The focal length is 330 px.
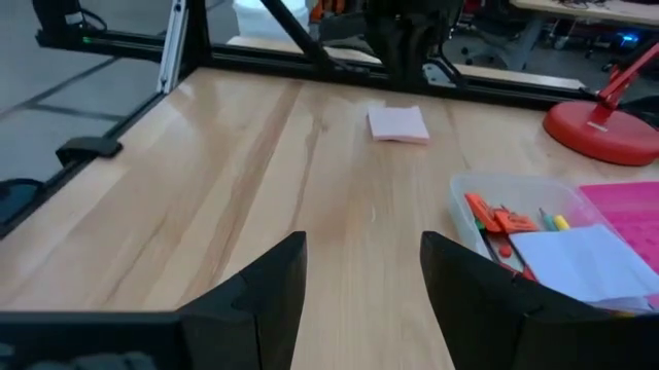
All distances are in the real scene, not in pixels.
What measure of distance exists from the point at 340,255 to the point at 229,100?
31.4 cm

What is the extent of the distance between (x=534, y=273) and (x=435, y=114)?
0.311m

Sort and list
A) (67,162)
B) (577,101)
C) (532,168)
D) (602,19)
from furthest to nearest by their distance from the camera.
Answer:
1. (602,19)
2. (577,101)
3. (532,168)
4. (67,162)

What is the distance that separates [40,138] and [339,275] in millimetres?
2007

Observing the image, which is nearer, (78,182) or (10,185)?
(10,185)

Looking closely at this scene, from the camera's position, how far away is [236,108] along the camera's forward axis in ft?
1.538

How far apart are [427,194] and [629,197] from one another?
8.38 inches

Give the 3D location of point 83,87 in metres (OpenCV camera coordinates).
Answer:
(-1.567, -0.620, 2.092)

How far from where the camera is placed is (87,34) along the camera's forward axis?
22.60 inches

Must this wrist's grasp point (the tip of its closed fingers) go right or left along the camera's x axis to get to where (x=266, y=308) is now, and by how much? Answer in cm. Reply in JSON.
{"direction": "left", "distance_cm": 2.3}

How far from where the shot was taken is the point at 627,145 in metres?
0.436

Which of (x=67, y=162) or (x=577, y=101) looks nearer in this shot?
(x=67, y=162)

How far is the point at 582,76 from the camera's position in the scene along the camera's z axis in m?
2.951

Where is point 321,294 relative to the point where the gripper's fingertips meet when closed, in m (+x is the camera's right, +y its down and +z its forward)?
(-0.018, 0.065, 0.147)

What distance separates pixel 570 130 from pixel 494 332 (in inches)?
20.15

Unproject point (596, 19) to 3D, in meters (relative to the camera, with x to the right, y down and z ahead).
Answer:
(1.493, -0.940, 1.861)

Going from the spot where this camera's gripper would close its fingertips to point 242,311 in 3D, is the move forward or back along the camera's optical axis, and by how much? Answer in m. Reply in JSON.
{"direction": "back", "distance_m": 0.051}

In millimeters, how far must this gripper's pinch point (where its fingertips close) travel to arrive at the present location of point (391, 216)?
226

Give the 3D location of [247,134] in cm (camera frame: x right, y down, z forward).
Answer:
(-10.5, -6.5, 42.0)

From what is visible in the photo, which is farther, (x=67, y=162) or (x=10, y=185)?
(x=67, y=162)

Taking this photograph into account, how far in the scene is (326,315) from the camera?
9.57 inches

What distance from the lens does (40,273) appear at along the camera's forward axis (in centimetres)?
24.6

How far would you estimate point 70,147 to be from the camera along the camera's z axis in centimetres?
35.3

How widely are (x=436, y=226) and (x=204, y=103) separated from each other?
0.354m

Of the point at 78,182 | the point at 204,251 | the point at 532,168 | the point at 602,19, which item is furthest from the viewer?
the point at 602,19

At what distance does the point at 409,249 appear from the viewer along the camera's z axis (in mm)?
299

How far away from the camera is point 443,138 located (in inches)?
18.04
